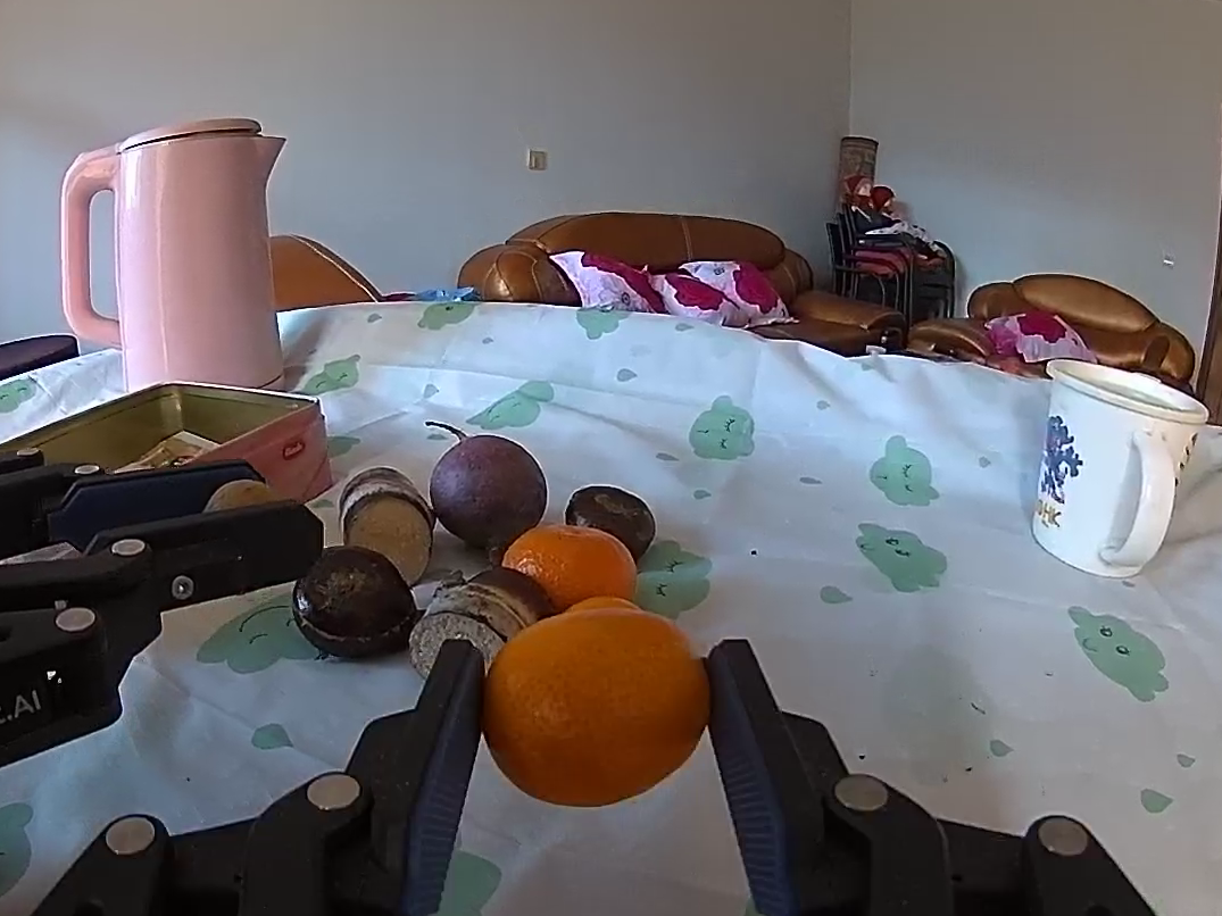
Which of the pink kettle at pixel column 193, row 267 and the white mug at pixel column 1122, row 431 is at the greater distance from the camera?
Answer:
The pink kettle
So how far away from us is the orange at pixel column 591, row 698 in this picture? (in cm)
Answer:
Around 10.6cm
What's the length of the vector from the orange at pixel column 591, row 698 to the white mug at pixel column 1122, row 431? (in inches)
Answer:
Around 12.1in
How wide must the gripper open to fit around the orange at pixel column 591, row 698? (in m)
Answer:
Around 0.038m
